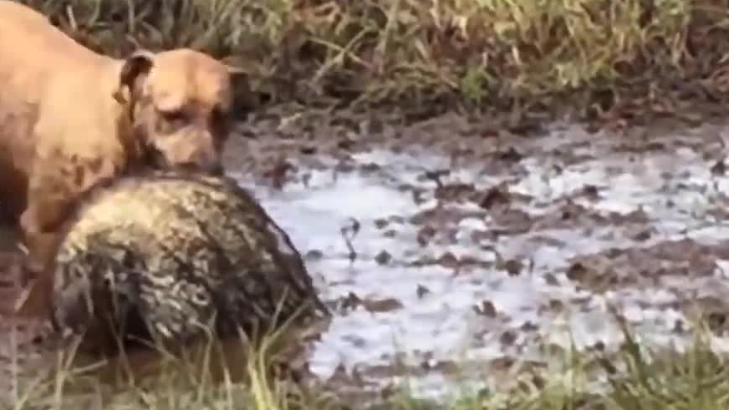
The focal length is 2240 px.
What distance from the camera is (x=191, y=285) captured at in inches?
216

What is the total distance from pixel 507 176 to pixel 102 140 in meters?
1.66

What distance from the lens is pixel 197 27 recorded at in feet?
28.3

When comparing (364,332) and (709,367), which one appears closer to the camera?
(709,367)

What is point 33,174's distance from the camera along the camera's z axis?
20.7 feet

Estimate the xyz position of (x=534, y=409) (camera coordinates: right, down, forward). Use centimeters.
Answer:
(33, 40, 439)

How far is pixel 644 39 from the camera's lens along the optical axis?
8.43 metres

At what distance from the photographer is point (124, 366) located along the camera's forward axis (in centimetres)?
533

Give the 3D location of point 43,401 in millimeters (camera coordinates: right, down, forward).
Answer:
(-721, 441, 4995)

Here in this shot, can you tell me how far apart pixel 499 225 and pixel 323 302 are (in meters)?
1.00

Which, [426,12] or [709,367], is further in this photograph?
[426,12]

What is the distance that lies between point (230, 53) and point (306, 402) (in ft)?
12.7

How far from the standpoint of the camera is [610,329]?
17.9 ft

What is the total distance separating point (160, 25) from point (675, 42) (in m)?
1.98

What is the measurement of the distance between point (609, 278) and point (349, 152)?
1.94 meters

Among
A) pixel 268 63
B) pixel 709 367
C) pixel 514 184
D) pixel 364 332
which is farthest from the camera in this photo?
pixel 268 63

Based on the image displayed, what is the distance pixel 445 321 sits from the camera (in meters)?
5.59

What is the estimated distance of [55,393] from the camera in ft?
15.7

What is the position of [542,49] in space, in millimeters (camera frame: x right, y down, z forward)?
(675, -588, 8478)

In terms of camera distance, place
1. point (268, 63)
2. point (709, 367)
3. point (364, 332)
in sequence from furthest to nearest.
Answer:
point (268, 63) > point (364, 332) > point (709, 367)

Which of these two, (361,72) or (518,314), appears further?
(361,72)

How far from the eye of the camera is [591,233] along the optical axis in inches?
255

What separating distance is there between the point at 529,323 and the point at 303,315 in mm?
566
